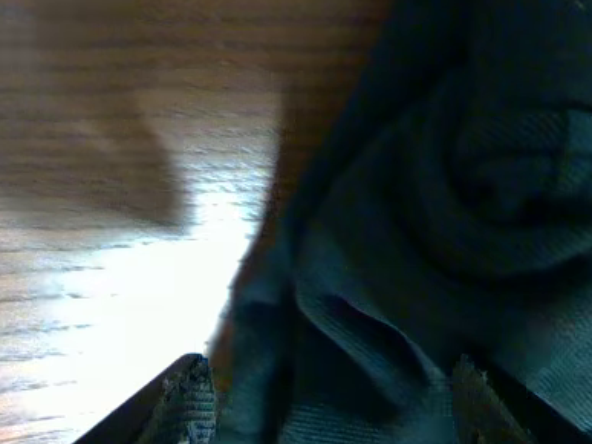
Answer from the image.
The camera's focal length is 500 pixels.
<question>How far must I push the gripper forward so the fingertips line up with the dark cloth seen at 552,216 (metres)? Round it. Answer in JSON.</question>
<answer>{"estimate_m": 0.03}</answer>
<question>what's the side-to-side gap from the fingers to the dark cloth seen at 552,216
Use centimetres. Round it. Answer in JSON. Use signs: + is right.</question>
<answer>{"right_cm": 5}</answer>
